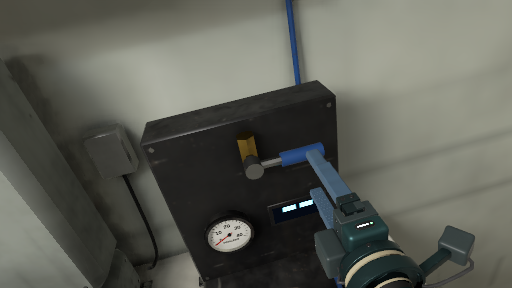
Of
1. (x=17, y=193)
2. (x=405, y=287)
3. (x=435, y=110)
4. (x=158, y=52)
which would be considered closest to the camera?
(x=405, y=287)

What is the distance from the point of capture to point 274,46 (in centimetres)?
58.2

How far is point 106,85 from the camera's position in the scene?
21.91 inches

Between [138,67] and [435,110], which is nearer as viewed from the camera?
[138,67]

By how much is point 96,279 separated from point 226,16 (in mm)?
543

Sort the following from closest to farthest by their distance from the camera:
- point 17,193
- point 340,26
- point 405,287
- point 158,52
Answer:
point 405,287 → point 17,193 → point 158,52 → point 340,26

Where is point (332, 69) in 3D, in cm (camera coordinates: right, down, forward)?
(16.1, -15.7, 63.0)

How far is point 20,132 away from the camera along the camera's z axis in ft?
1.45

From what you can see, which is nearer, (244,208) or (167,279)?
(244,208)

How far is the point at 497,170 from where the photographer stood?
35.25 inches

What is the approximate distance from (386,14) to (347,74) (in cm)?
13.4

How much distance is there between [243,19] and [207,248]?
1.457ft

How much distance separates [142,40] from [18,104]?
0.709 ft

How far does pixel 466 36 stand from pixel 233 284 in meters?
0.73

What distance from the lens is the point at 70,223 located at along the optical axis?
1.657 feet

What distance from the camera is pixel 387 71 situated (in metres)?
0.66

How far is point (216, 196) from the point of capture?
1.749 feet

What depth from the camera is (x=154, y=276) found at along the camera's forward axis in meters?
0.75

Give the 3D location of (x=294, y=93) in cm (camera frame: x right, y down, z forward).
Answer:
(6.6, -8.6, 50.9)

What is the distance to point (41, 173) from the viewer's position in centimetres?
46.5

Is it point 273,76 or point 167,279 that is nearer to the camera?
point 273,76

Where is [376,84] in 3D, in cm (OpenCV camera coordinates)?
(27.0, -13.3, 66.8)

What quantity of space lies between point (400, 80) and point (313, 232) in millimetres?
392
